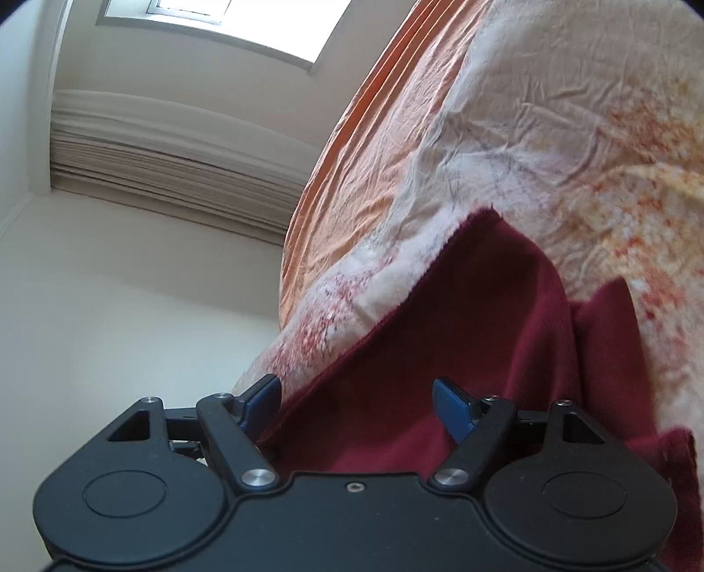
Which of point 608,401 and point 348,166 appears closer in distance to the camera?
point 608,401

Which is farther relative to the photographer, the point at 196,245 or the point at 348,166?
the point at 196,245

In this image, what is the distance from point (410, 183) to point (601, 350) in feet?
0.836

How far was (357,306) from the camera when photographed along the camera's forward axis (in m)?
0.277

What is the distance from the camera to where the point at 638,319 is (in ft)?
0.329

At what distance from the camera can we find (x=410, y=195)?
308 millimetres

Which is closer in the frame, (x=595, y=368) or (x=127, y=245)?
(x=595, y=368)

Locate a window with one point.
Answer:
(237, 22)

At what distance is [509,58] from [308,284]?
29.87 inches

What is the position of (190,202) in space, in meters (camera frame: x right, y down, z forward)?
(-1.209, -0.639, 2.223)

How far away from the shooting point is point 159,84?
1.654 m

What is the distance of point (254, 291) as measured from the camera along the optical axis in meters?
2.153

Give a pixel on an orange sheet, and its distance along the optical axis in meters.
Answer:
[347, 175], 0.822 meters

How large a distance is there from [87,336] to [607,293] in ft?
6.659

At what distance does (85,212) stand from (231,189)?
1.212 meters

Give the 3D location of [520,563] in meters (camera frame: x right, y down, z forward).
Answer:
(0.025, 0.040, 0.031)

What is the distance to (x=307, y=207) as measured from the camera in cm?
108.4

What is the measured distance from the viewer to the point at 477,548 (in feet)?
0.116

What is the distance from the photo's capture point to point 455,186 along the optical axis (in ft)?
0.779

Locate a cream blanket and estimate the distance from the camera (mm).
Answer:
[550, 131], 167 mm
